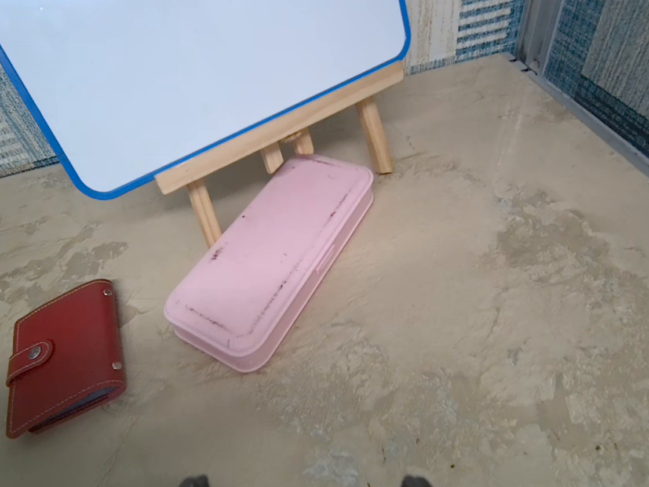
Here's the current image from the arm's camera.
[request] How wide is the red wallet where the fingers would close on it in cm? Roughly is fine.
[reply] 9 centimeters
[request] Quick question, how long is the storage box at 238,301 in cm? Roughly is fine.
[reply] 20 centimeters
